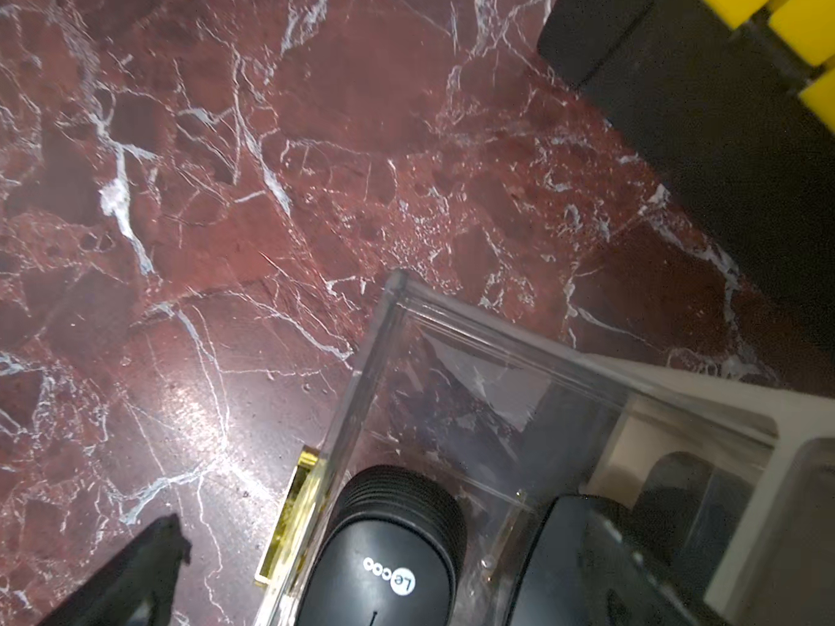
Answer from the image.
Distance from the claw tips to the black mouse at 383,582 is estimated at 9.5cm.
